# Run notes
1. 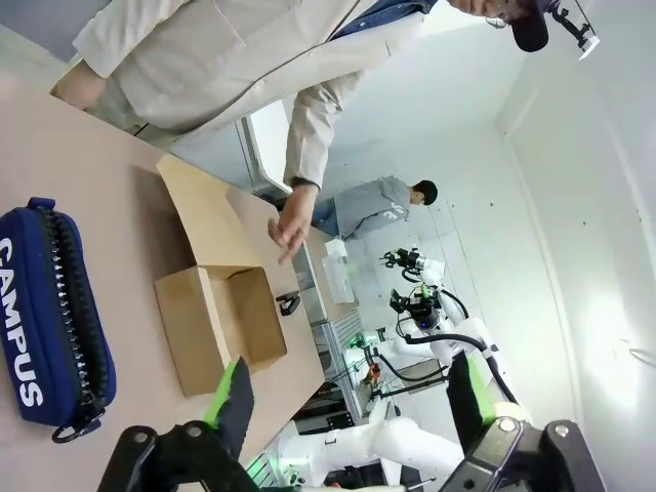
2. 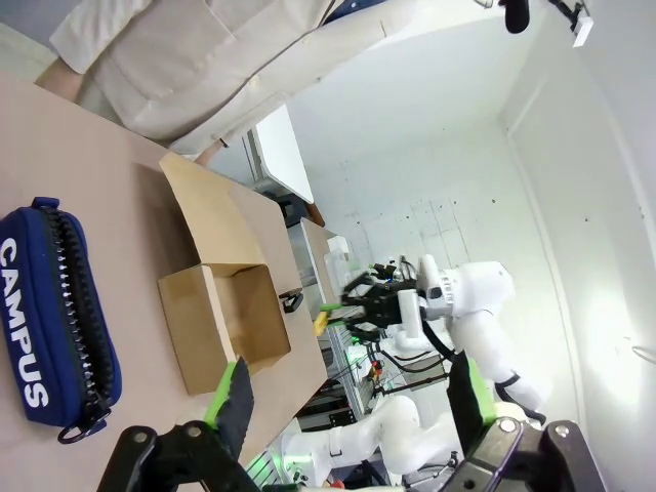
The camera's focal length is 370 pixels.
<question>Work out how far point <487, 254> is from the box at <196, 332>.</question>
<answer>About 3.13m.</answer>
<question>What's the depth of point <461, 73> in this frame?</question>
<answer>About 2.29m.</answer>
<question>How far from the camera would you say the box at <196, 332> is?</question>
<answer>About 0.50m.</answer>
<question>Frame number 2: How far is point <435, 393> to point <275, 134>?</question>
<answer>About 2.85m.</answer>
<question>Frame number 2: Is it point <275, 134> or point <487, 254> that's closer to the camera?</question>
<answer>Point <275, 134>.</answer>
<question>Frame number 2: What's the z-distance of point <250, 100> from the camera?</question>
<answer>About 0.67m.</answer>
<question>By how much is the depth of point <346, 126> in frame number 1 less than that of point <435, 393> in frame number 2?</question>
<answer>0.52m.</answer>
